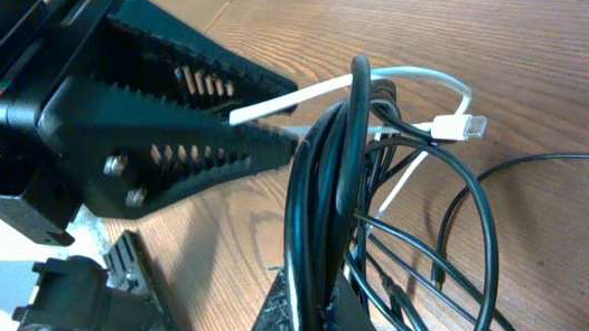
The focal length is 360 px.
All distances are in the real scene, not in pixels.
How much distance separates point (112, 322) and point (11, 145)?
1.258ft

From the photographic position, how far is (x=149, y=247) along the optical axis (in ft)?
1.975

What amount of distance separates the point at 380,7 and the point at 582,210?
1.319 ft

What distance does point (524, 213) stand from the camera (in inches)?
11.60

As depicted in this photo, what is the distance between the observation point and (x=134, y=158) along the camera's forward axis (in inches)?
5.56

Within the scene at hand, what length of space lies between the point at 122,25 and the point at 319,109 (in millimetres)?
385

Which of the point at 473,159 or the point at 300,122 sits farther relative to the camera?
the point at 300,122

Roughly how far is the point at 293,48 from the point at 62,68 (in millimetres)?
551

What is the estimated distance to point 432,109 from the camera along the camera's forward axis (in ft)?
1.309

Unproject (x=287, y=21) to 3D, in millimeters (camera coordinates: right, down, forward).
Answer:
(-14, -279, 702)

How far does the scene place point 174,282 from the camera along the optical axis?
52.0 centimetres

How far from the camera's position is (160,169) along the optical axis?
0.494 feet

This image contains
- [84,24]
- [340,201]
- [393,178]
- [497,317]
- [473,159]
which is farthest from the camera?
[393,178]

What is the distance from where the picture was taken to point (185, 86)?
0.165 meters

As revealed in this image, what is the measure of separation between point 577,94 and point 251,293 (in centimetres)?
38.4

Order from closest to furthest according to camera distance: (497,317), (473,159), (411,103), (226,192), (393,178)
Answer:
(497,317), (473,159), (393,178), (411,103), (226,192)

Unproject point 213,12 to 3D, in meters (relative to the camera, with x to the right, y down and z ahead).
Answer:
(-0.206, -0.390, 0.926)

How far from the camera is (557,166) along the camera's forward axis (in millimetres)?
297

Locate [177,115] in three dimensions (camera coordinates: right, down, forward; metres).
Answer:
(-0.040, -0.017, 0.124)

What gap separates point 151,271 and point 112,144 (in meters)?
0.502

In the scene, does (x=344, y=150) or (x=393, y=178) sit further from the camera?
(x=393, y=178)

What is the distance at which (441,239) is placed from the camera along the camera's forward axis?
32.3 cm
